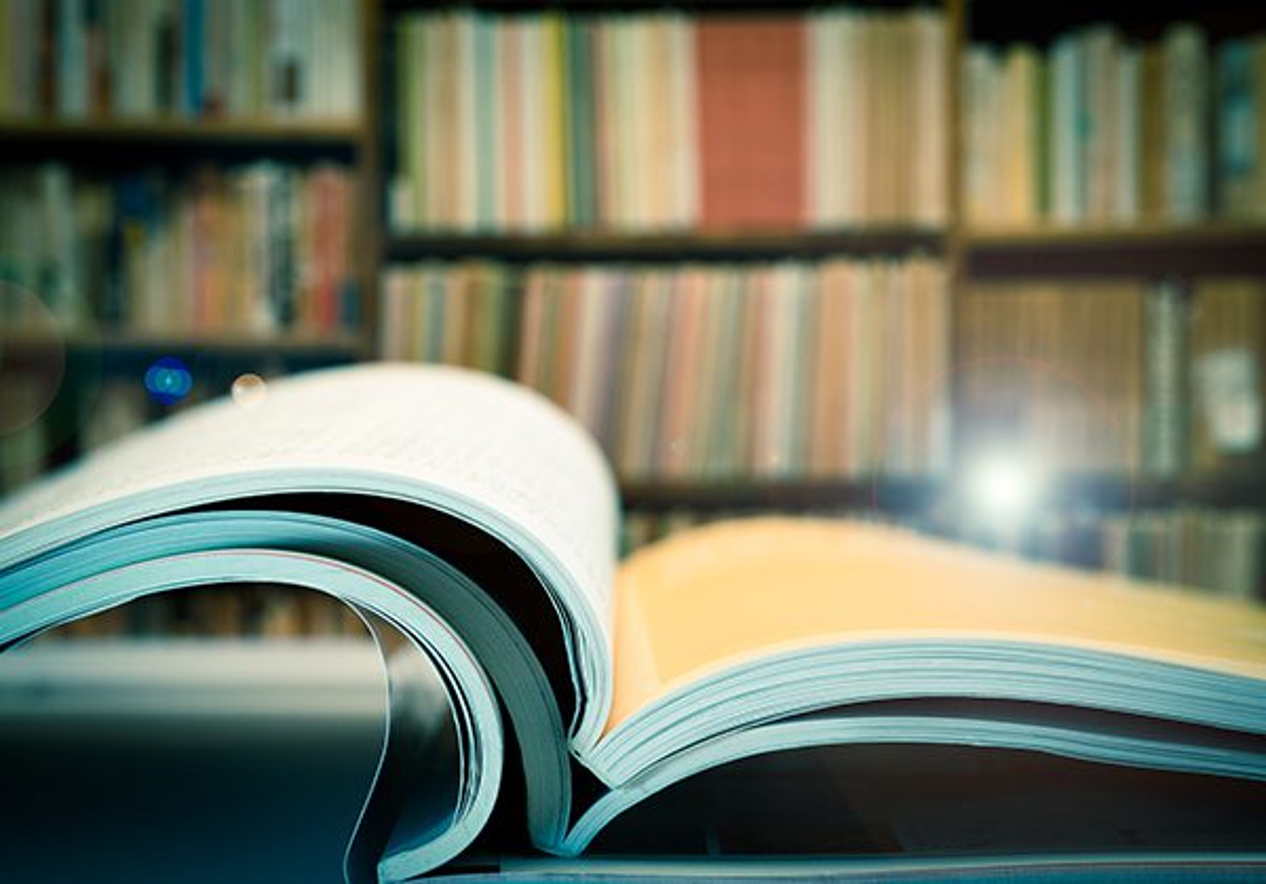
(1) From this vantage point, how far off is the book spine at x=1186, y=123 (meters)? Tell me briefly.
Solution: In this image, the depth of the book spine at x=1186, y=123 is roughly 1.57 metres.
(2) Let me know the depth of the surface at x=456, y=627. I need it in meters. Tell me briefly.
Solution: Relative to the camera, the surface at x=456, y=627 sits at a depth of 0.76 metres.
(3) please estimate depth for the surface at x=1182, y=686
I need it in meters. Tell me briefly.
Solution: The surface at x=1182, y=686 sits 0.76 metres from the camera.
